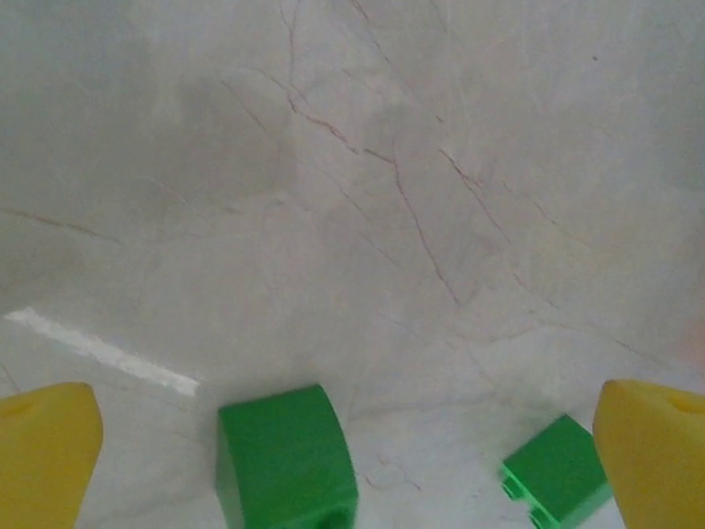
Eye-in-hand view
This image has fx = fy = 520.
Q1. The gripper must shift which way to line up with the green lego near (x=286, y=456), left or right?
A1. left

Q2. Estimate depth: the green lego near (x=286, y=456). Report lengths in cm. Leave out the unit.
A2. 13.7

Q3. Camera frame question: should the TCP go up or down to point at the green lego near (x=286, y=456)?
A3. down

